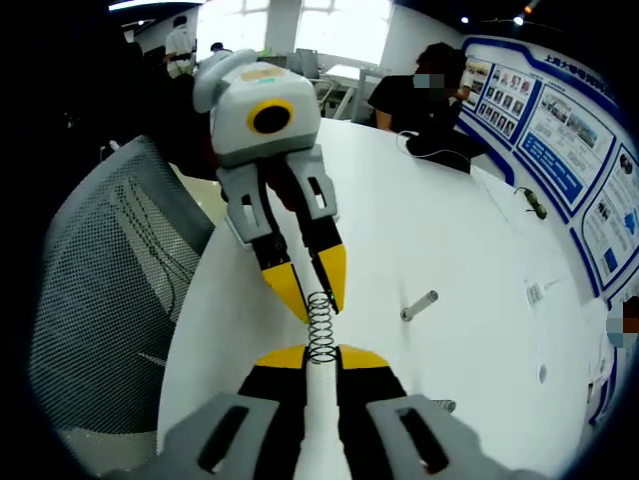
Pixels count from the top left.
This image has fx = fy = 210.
- Estimate, in the real 3D scene, the distance from the spot at column 323, row 184 to the spot at column 250, row 176.
- About 5.5cm.
- Which is further off, the spot at column 387, row 76 or the spot at column 448, row 229?
- The spot at column 387, row 76.
- Give me the depth of the spot at column 450, row 298.
- About 24.5cm.
- I'm trying to figure out if the spot at column 281, row 211 or the spot at column 388, row 325 is closer to the camera. Which?
- The spot at column 388, row 325.
- Between the spot at column 387, row 76 and the spot at column 281, row 211, what's the distance?
- About 88.0cm.
- How far does the camera sit from the spot at column 250, row 176?
- About 14.1cm.
- Tell me the distance between the camera and the spot at column 323, row 184.
- About 15.3cm.
- What distance separates the spot at column 450, row 298 from the spot at column 388, row 325?
- About 10.8cm.
